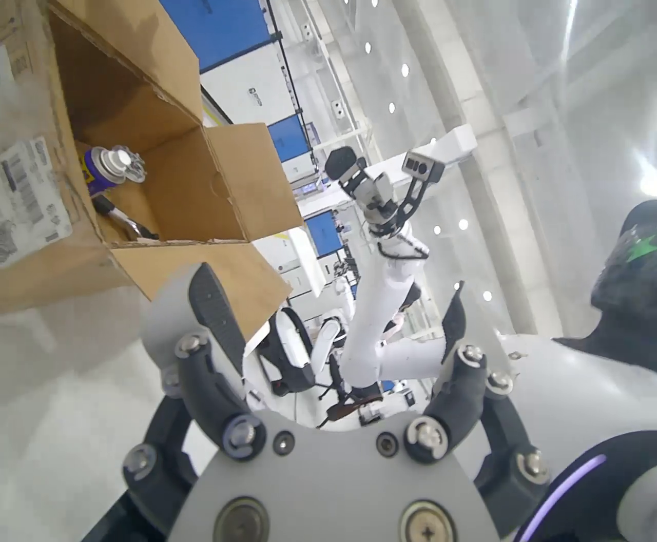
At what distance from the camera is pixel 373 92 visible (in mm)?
5289

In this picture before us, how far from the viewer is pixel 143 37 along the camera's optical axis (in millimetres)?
266

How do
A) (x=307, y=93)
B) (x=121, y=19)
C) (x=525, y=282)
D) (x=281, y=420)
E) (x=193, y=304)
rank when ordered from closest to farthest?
(x=281, y=420) < (x=193, y=304) < (x=121, y=19) < (x=525, y=282) < (x=307, y=93)

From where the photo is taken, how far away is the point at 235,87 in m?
2.83

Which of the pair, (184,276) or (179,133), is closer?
(184,276)

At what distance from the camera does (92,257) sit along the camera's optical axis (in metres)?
0.16

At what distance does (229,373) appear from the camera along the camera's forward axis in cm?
7.9

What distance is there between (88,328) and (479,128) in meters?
4.78

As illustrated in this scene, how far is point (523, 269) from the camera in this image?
3.94 m

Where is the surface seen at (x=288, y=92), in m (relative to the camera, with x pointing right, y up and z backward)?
(-0.633, 2.369, -3.167)

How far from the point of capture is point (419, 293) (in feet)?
7.29

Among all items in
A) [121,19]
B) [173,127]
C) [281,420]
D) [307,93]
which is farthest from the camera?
[307,93]

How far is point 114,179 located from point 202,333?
0.31m

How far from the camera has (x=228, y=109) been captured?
3140 millimetres

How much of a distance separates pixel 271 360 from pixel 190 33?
300.4 cm

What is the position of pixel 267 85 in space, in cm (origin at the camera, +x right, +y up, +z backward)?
(-85.3, 230.4, -294.4)

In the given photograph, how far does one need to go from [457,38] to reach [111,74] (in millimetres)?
5145

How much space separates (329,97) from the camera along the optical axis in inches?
205.30

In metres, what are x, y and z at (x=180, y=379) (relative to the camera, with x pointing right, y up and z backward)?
(-0.045, -0.031, -0.068)

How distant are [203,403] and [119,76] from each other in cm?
40.8

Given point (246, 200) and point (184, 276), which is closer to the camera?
point (184, 276)

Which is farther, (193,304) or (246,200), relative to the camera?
(246,200)

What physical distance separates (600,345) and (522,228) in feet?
14.90
